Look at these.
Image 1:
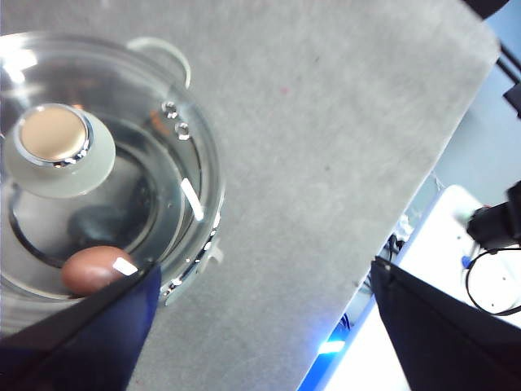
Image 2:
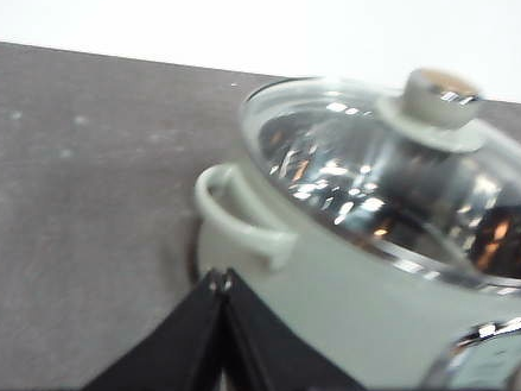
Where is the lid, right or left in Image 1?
Left.

